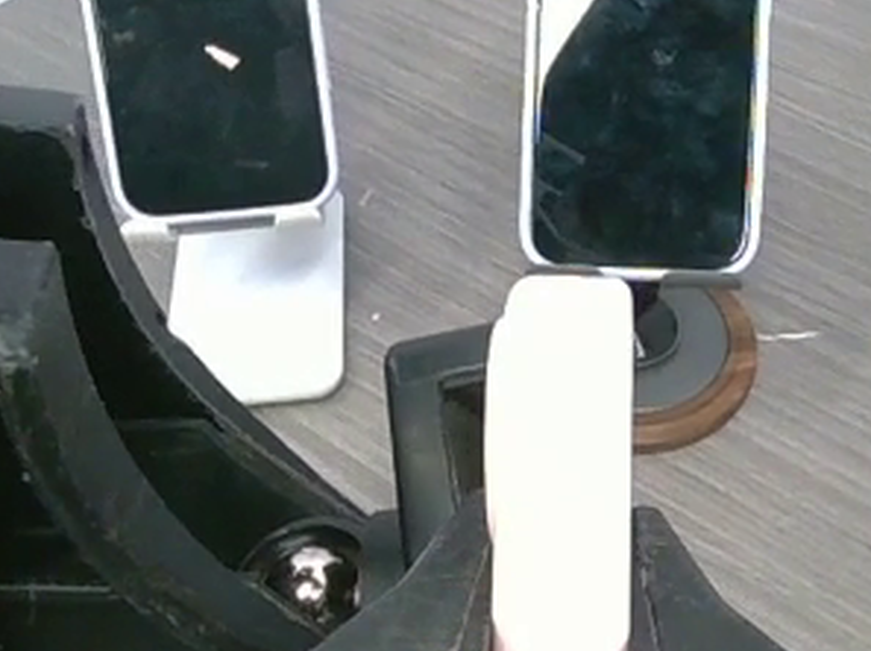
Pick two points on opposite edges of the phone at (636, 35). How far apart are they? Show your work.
Actual size ≈ 7.3 cm
Edges: (530, 31), (767, 41)
Apparent size = √((767 − 530)² + (41 − 31)²) = 237 px
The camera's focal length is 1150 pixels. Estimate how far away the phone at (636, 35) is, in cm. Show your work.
Depth = focal length × actual size ÷ apparent size = 1150 × 7.3 ÷ 237 = 35.4 cm
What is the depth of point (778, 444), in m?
0.412
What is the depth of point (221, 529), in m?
0.191
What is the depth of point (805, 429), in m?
0.415
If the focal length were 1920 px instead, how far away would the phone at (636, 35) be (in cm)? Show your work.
Depth = focal length × actual size ÷ apparent size = 1920 × 7.3 ÷ 237 = 59.1 cm
